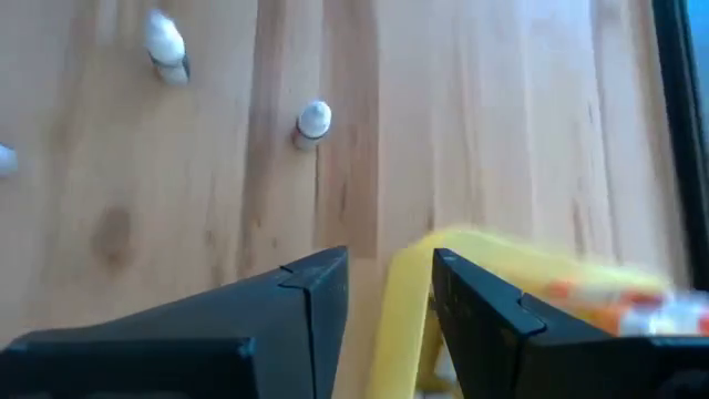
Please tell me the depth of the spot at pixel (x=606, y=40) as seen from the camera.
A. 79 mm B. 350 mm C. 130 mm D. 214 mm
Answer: B
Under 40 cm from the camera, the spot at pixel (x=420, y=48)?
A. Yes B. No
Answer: A
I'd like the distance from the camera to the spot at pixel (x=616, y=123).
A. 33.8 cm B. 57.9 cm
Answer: A
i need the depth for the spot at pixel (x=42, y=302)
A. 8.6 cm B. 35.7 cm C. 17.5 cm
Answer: C
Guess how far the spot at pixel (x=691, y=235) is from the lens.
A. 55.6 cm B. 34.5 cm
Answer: B
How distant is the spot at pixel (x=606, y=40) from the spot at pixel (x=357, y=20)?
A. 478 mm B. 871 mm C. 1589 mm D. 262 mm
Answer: D
